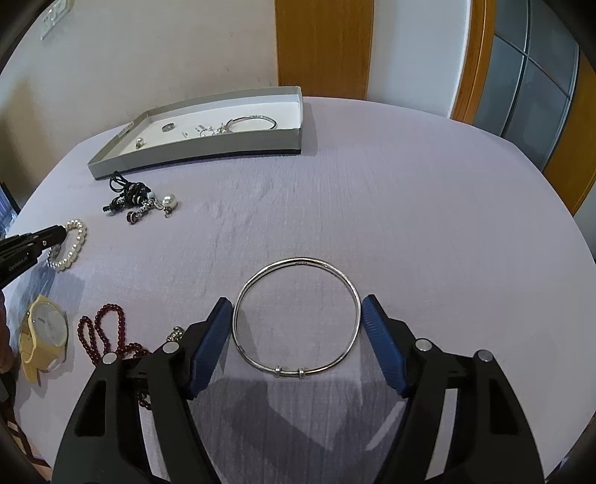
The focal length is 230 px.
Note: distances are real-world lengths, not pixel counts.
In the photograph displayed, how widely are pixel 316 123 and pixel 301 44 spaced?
0.180 metres

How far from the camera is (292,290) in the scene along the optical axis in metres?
0.132

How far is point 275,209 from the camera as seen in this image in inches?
6.83

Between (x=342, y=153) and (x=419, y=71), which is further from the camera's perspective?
(x=419, y=71)

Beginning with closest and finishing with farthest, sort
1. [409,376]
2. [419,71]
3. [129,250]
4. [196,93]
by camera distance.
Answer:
[409,376] → [129,250] → [419,71] → [196,93]

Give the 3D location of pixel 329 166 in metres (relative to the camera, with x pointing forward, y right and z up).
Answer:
(0.209, 0.031, 0.073)

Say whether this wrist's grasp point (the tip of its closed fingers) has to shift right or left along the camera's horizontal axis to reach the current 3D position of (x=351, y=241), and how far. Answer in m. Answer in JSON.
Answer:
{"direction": "right", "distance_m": 0.037}

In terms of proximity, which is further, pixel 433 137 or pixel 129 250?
pixel 433 137

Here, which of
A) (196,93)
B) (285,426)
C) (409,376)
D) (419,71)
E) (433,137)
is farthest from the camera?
(196,93)

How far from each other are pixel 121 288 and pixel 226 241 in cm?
8.9

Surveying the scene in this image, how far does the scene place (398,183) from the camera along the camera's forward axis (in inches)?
7.68

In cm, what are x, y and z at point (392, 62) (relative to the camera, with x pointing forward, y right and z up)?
(29.5, 17.6, 33.0)

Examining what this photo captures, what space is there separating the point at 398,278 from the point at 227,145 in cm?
19.7

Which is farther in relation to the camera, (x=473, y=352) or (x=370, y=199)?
(x=370, y=199)

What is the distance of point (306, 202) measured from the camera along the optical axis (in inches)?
6.99

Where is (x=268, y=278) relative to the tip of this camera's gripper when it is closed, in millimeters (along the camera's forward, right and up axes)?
(8, -18, 15)

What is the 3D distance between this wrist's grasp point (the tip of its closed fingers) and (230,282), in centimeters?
4.4

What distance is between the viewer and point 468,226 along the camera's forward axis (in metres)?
0.163

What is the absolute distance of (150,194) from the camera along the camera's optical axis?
174 millimetres

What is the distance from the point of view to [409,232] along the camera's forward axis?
0.159 meters

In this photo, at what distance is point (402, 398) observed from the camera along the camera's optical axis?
0.295 feet

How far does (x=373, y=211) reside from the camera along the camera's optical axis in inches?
6.76

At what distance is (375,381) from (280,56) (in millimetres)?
450

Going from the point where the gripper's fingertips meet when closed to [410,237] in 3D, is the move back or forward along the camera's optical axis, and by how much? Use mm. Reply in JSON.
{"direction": "forward", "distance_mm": 27}

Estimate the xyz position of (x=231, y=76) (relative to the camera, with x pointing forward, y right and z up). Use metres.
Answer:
(0.344, -0.125, 0.319)

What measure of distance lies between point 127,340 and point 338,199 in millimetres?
185

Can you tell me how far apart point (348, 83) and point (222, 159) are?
28.8cm
